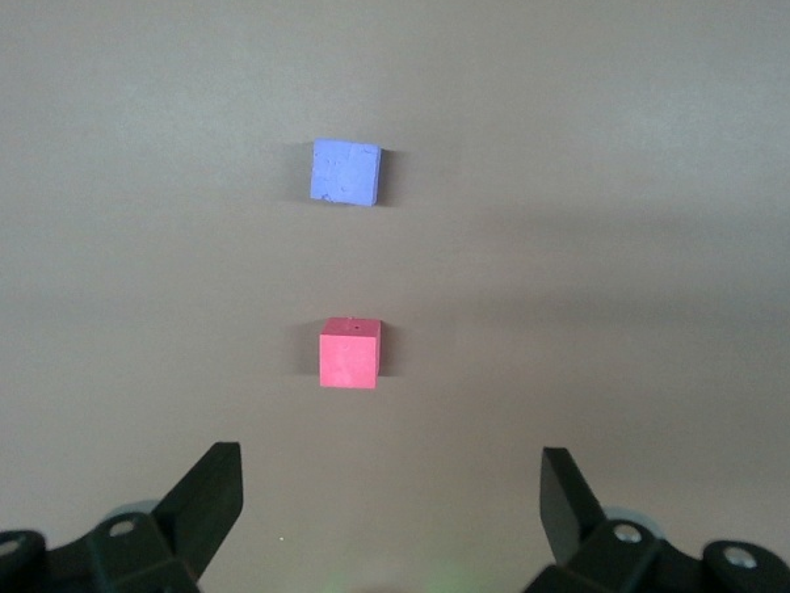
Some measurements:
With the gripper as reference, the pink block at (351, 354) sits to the left.
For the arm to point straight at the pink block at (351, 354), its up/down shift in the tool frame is 4.5 centimeters down.
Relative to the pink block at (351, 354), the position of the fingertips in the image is lower.
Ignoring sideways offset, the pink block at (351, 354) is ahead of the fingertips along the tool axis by 37.0 centimeters.
